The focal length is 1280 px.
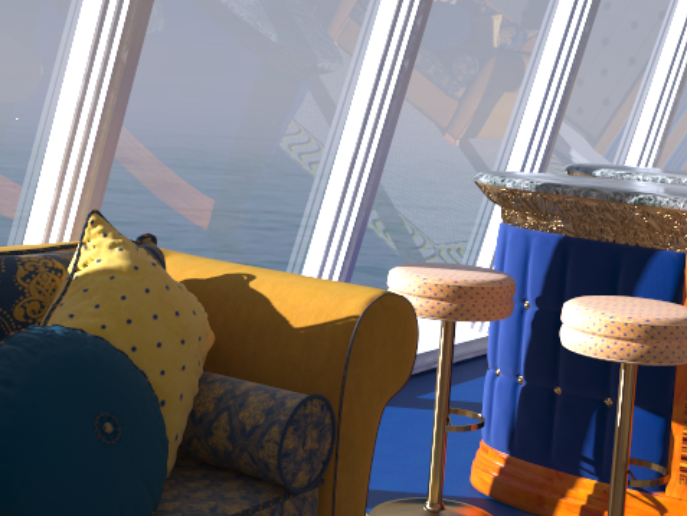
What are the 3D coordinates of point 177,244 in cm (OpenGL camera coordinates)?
(-320, 29, -2542)

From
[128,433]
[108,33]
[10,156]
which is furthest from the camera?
[10,156]

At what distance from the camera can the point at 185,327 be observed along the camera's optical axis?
9.35ft

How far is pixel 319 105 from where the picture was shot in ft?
84.8

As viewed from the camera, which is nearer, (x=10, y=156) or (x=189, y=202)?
(x=10, y=156)

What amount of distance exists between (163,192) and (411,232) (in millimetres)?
5596

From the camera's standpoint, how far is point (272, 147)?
84.0 feet

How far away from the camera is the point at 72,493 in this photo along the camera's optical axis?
2.40m

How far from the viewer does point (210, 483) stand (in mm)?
2883

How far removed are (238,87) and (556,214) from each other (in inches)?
844

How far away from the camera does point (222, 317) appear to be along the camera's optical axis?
3164 mm

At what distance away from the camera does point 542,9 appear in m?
27.4

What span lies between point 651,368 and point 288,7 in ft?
72.3

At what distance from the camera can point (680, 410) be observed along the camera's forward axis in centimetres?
382

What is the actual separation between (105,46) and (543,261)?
1.50 m

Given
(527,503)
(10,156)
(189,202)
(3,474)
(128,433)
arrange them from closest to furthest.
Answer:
(3,474), (128,433), (527,503), (10,156), (189,202)

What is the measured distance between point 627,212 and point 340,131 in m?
22.5

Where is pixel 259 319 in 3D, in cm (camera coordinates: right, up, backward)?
(-20, -14, -310)

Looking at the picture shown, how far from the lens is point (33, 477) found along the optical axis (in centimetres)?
237

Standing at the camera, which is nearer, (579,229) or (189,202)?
(579,229)

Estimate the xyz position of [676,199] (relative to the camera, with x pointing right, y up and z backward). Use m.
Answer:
(0.98, 0.17, -3.71)

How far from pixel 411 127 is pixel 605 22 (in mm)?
5317

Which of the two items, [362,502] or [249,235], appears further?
[249,235]
